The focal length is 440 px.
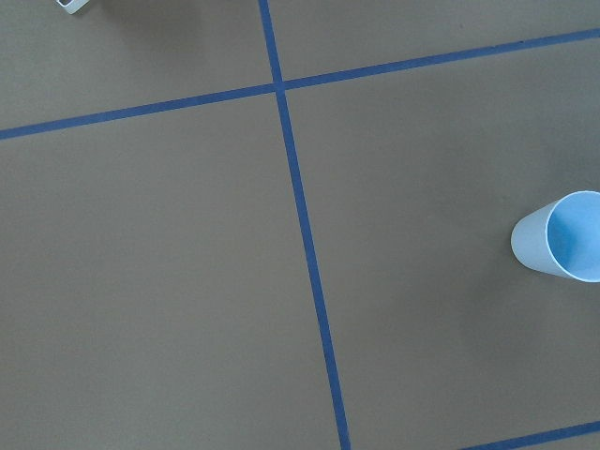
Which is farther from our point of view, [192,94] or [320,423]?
[192,94]

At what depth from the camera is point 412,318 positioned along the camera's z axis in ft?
1.44

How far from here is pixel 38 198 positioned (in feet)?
1.47

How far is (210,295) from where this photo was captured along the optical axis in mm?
440

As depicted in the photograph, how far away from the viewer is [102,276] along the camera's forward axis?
44.2cm

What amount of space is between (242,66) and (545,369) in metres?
0.44

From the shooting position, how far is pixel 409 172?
0.45 metres

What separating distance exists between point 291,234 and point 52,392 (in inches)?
11.14

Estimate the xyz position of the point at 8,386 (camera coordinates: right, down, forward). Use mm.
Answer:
(-290, 158, 430)

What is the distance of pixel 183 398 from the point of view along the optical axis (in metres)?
0.43

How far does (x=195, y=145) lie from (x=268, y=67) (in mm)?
113

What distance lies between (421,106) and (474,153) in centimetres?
7.4

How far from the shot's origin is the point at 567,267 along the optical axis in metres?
0.42

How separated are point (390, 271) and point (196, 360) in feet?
0.70

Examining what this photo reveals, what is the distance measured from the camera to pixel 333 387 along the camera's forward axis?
432 mm

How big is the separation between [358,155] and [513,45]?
20.6 cm

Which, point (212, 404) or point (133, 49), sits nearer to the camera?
point (212, 404)

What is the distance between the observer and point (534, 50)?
0.47 metres

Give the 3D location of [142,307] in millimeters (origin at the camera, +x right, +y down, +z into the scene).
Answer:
(-159, 80, 439)

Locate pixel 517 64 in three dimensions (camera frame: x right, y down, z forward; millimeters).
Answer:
(231, -174, 464)

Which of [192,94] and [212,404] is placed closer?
[212,404]
